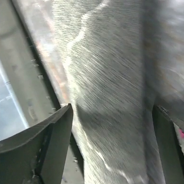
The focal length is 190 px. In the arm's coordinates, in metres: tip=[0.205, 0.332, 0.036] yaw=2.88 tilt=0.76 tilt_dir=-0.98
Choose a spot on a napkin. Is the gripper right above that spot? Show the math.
Napkin: at (106, 64)
Where the gripper would land: (112, 110)
Gap right in the image ~ 0.009 m (measured in the arm's xy plane; from this camera angle, the point appears left of the landing spot)
Gap up in the image ~ 0.044 m
Image right, in the arm's axes = (cos(yaw), sin(yaw)) = (cos(2.88), sin(2.88)) = (-0.966, 0.259)
Image up, in the arm's axes = (-sin(yaw), cos(yaw)) = (-0.259, -0.966)
Move = gap right * image right + gap up * image up = 0.009 * (-0.966, 0.259) + 0.044 * (-0.259, -0.966) = (-0.020, -0.040) m
Goal = tip + move = (0.205, 0.332) + (-0.020, -0.040) = (0.185, 0.292) m
Length of the move = sqrt((-0.020)**2 + (-0.040)**2) = 0.045 m
Lined up (within 0.02 m)? 0.045 >= 0.02, so no
